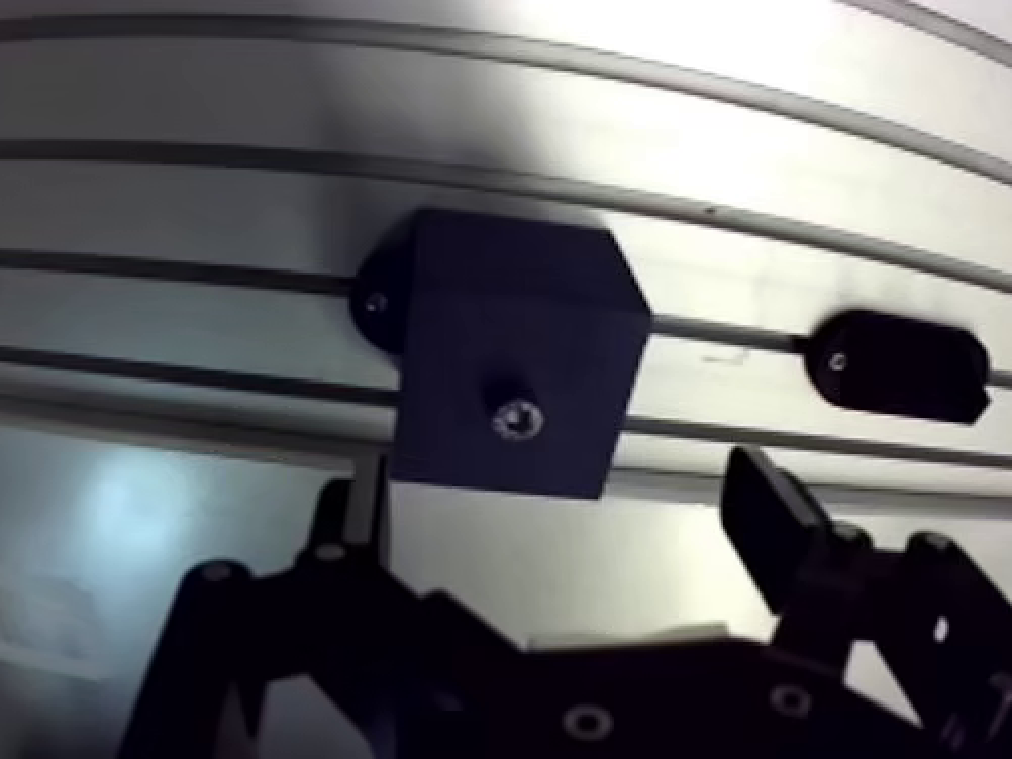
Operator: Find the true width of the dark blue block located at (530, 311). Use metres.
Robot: About 0.073 m
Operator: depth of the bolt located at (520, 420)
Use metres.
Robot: About 0.246 m
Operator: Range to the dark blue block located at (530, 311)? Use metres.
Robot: About 0.229 m
